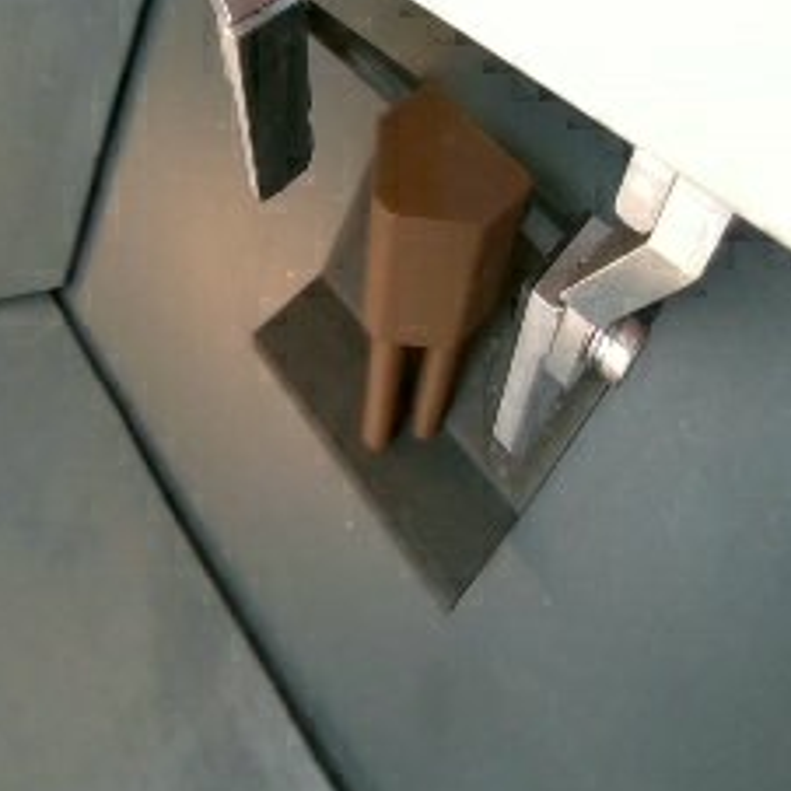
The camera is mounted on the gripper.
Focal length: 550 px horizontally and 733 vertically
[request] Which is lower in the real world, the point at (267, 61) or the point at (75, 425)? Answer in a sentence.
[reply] The one that's lower is the point at (75, 425).
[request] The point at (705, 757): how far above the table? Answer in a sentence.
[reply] Relative to the table, the height of the point at (705, 757) is 0.0 cm.
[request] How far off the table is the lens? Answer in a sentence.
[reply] The camera is 21.4 cm above the table.
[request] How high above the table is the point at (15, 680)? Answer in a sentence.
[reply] Measured up from the table, the point at (15, 680) is at 8.2 cm.
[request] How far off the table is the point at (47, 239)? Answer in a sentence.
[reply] Relative to the table, the height of the point at (47, 239) is 1.6 cm.
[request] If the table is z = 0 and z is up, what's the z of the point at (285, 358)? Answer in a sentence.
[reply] Measured up from the table, the point at (285, 358) is at 3.3 cm.
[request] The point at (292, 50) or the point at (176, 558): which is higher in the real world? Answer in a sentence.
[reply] The one that's higher is the point at (292, 50).
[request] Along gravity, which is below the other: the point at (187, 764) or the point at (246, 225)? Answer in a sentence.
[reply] Of the point at (187, 764) and the point at (246, 225), the point at (246, 225) is lower.
